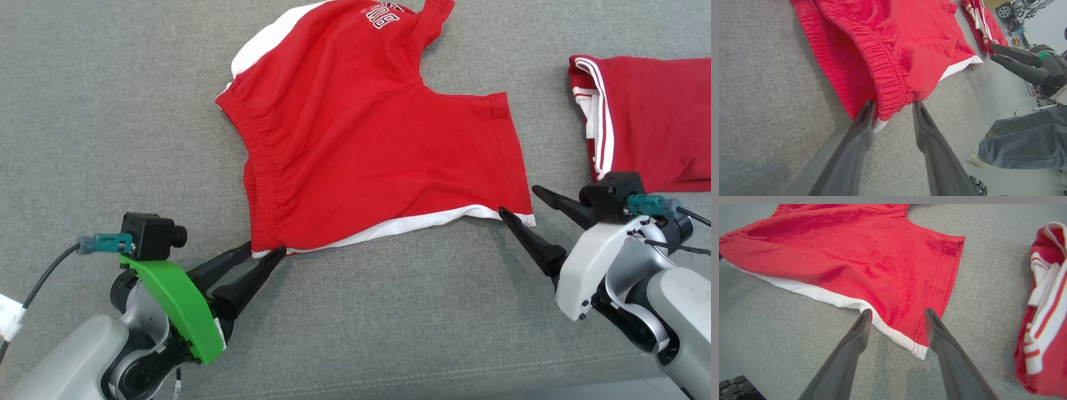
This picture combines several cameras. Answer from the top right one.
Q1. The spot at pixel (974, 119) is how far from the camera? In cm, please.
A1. 27.1 cm

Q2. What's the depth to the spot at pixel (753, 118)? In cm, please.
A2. 8.8 cm

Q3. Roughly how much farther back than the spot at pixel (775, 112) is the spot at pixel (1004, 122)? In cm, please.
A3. 79.1 cm

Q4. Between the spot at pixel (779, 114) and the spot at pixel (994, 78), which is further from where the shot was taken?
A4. the spot at pixel (994, 78)

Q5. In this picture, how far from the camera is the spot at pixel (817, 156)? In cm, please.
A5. 10.7 cm

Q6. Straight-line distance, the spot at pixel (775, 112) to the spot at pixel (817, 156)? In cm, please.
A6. 4.2 cm

